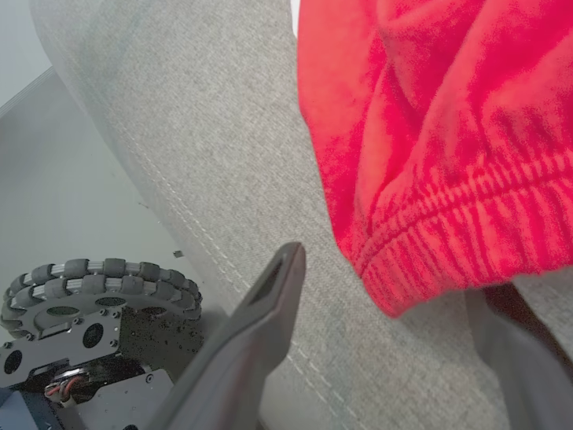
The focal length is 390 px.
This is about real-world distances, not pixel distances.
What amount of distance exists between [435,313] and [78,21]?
0.996 ft

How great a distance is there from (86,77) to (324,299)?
0.21m

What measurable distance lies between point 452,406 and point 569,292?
4.0cm

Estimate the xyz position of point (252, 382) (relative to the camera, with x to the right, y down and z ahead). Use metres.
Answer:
(-0.006, 0.031, 0.075)

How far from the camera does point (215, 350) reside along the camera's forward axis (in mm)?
76

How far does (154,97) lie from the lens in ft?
0.67

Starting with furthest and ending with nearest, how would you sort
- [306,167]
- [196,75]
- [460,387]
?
1. [196,75]
2. [306,167]
3. [460,387]

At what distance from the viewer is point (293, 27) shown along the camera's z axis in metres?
0.17

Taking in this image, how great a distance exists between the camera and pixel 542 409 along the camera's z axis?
56 millimetres

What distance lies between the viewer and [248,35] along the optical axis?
18.3cm

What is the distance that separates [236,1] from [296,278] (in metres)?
0.16

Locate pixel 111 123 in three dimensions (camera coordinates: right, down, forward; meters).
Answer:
(-0.088, -0.046, 0.220)

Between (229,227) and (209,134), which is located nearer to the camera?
(229,227)

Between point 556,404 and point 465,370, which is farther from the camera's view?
point 465,370

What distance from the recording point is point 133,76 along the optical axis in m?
0.22

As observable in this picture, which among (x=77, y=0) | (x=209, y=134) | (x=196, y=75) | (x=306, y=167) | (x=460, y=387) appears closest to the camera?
(x=460, y=387)

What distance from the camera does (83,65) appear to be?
0.26m

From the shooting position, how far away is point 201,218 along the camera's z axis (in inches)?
6.29

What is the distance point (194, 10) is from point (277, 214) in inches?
5.40

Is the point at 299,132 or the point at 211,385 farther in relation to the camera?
the point at 299,132

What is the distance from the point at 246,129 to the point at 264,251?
2.10 inches

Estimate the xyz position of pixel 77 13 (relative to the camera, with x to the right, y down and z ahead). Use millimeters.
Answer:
(-140, -137, 295)

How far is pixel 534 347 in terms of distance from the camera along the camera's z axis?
0.06 metres
